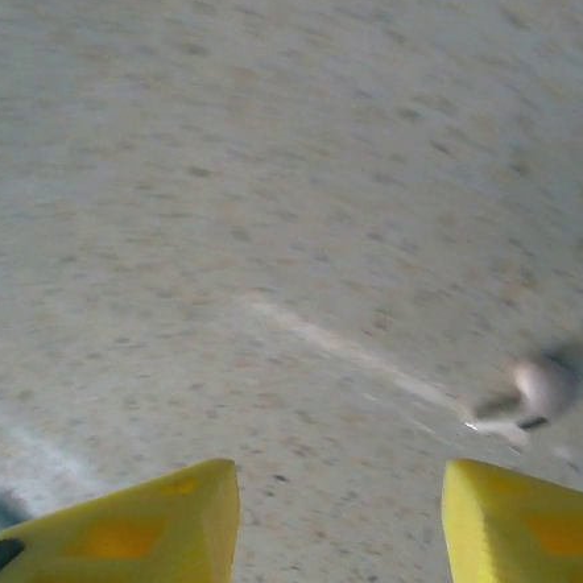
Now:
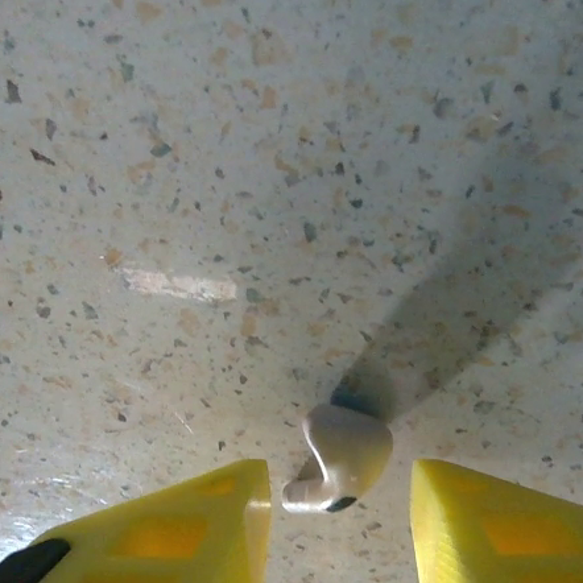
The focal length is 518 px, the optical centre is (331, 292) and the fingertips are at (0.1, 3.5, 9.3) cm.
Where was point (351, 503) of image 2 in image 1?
[544, 422]
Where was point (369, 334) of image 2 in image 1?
out of view
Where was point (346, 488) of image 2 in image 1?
[540, 412]
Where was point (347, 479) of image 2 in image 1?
[541, 407]
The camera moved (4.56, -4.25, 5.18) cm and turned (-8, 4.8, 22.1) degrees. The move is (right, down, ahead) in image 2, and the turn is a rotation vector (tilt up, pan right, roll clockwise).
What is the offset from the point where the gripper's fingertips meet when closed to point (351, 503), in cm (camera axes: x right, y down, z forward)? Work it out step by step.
Match in image 1: (544, 422)
Lens distortion: small
Without the rotation = (544, 422) rotated by (8, -4.8, -22.1) degrees = (511, 269)
Shift in y = 269 − 503 = -234 px
Pixels from centre = 269 − 292 = -23 px
Depth = (focal length × move down − pixels from centre × move ahead) / shift = (518 × (-4.25) − (-23) × 5.18) / (-234) = (-2201.5 − (-119.14)) / (-234) = -2082.36 / (-234) = 8.9 cm
Right of the camera = (x − centre x) × depth / focal length = (351 − 331) × 8.9 / 518 = 0.3 cm
Down from the camera = (y − centre y) × depth / focal length = (503 − 292) × 8.9 / 518 = 3.6 cm
From the fingertips = (right, down, depth) − fingertips = (0.3, 3.6, 8.9) − (0.1, 3.5, 9.3) = (0.2, 0.1, -0.4) cm
Between the fingers? yes
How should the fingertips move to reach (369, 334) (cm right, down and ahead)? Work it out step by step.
Match in image 1: out of view, so can't triangulate
Depth ≈ 8.9 cm
Right of the camera = (x − centre x) × depth / focal length = (369 − 331) × 8.9 / 518 = 0.7 cm
Down from the camera = (y − centre y) × depth / focal length = (334 − 292) × 8.9 / 518 = 0.7 cm
From the fingertips = (right, down, depth) − fingertips = (0.7, 0.7, 8.9) − (0.1, 3.5, 9.3) = (0.6, -2.8, -0.4) cm
Between the fingers? no
